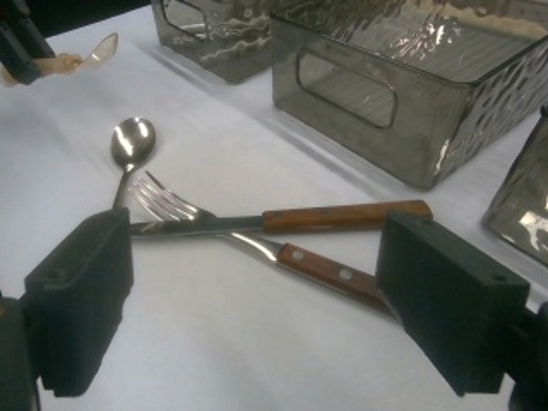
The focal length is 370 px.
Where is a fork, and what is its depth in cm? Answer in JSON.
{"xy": [166, 206], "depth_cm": 25.3}
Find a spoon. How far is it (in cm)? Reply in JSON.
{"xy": [134, 136], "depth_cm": 29.5}
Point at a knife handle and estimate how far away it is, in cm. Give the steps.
Position in the image: (358, 216)
Edges: (265, 224), (430, 211)
Size in pixels = √((430 - 265)² + (224 - 211)²) = 166 px
Physical size ≈ 9.6 cm
Distance from the camera = focal length · physical size / size in pixels = 370 · 9.6 / 166 = 21.4 cm
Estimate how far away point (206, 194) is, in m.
0.258
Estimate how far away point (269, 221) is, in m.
0.221
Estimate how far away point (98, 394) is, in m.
0.173
